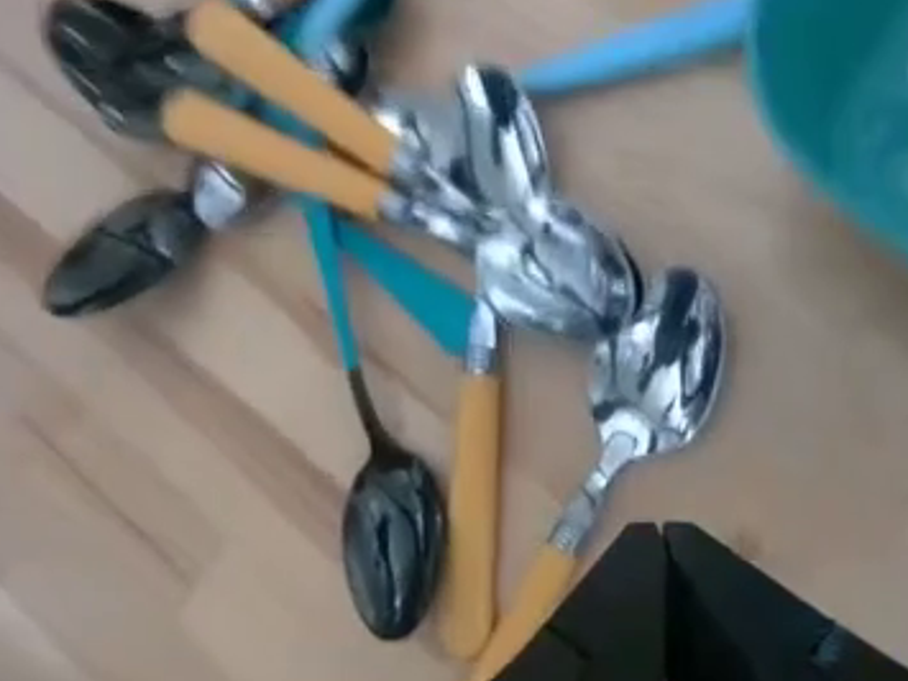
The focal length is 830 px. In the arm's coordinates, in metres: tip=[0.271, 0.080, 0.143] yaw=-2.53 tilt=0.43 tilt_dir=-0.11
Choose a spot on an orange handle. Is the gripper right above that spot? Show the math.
Orange handle: at (228, 37)
Spot straight below the gripper: (775, 435)
Offset right in the picture ≈ -0.183 m
Offset up in the picture ≈ 0.133 m
Picture right, in the arm's axes = (cos(yaw), sin(yaw)) = (cos(-2.53), sin(-2.53)) = (-0.819, -0.574)
Picture up, in the arm's axes = (-sin(yaw), cos(yaw)) = (0.574, -0.819)
Move = offset right × picture right + offset up × picture up = -0.183 × (-0.819, -0.574) + 0.133 × (0.574, -0.819) = (0.226, -0.004) m
Target = tip + move = (0.271, 0.080) + (0.226, -0.004) = (0.497, 0.076) m
Length of the move = √(0.226² + (-0.004)²) = 0.226 m
Lined up (within 0.02 m)? 0.226 ≥ 0.02, so no
